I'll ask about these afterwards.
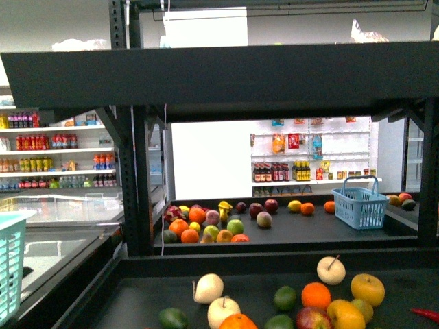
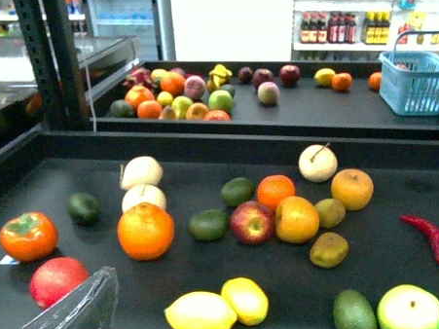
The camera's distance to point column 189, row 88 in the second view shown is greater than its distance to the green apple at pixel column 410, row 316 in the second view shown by 43.0 inches.
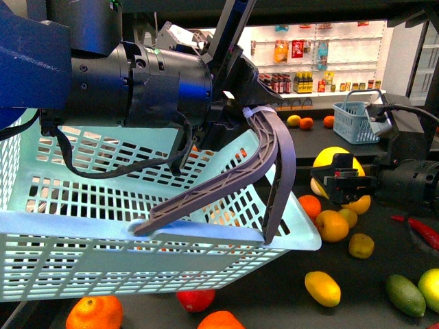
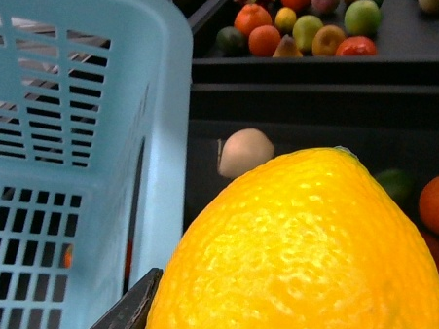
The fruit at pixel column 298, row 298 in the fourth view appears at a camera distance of 2.4 inches.
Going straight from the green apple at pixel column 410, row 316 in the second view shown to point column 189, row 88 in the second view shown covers 49.2 inches.
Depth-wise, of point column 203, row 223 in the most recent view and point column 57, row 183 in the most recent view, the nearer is point column 203, row 223 in the most recent view.
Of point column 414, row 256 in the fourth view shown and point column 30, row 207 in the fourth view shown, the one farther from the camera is point column 30, row 207 in the fourth view shown.
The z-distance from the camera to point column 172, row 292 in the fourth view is 2.8 inches.
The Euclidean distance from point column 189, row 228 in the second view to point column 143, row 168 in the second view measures 8.3 inches.
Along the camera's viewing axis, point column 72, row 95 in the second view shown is 45.0 inches out.
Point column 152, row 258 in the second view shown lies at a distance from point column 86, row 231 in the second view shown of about 6.9 inches.
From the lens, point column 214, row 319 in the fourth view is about 2.5 inches away.
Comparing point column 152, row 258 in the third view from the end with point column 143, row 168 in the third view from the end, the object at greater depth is point column 143, row 168 in the third view from the end.
